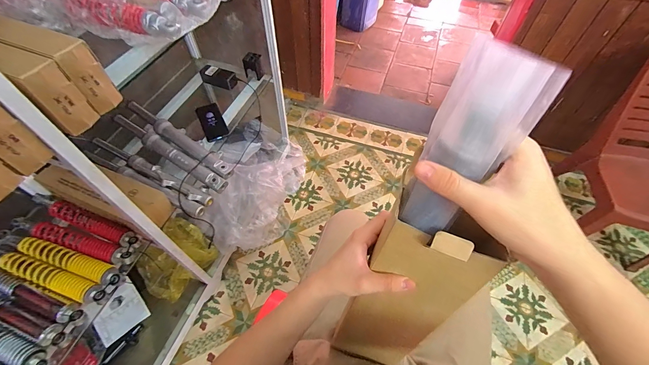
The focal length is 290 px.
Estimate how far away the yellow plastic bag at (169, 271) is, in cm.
103.0
